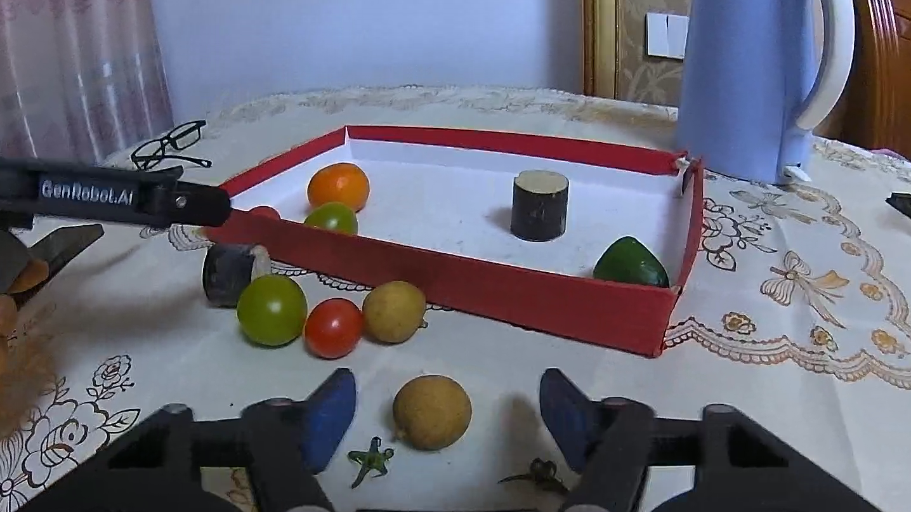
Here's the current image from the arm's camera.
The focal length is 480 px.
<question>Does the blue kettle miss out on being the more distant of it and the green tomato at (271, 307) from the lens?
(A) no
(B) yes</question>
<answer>(A)</answer>
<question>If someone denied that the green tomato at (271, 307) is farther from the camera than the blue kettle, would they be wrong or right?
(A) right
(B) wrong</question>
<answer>(A)</answer>
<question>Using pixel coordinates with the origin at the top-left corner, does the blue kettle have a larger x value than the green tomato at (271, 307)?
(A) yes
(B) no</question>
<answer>(A)</answer>
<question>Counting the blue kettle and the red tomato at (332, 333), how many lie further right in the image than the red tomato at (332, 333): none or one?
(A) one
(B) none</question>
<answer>(A)</answer>
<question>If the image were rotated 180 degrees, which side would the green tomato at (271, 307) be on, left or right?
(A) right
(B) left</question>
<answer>(A)</answer>
